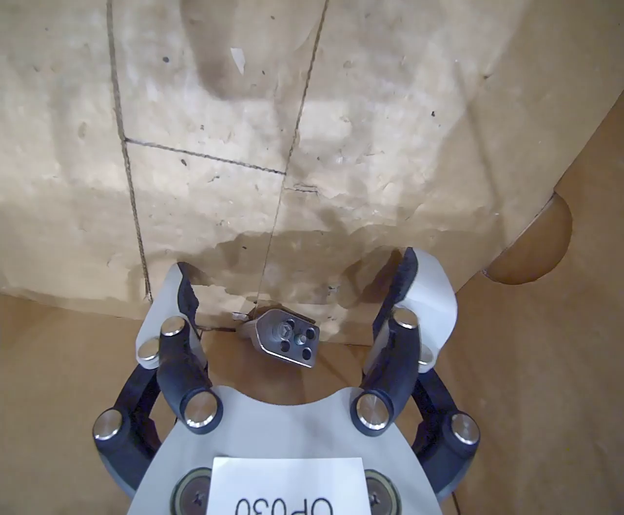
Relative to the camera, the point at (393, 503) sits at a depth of 6.2 inches.
